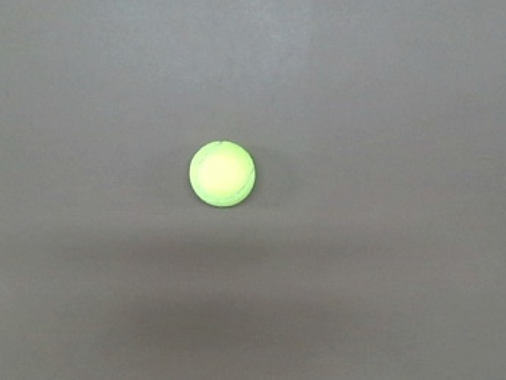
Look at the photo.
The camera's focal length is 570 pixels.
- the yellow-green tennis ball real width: 0.063 metres
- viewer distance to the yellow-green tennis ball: 0.553 metres
